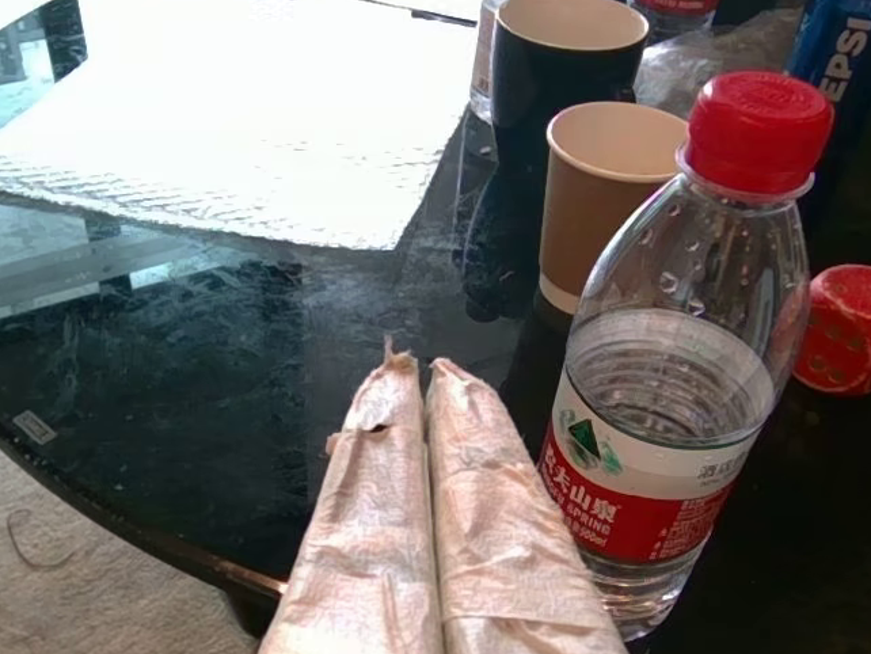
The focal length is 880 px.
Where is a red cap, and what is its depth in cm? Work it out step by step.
Location: (761, 114)
Endpoints: (692, 110), (819, 153)
Size in the image = sqrt((819 - 692)**2 + (153 - 110)**2) = 134 px
True size ~ 3.1 cm
Distance = focal length * true size / size in the image = 880 * 3.1 / 134 = 20.4 cm
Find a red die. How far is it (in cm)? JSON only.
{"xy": [870, 318], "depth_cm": 41.5}
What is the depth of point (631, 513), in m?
0.28
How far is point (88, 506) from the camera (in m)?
0.40
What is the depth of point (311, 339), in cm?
47.2
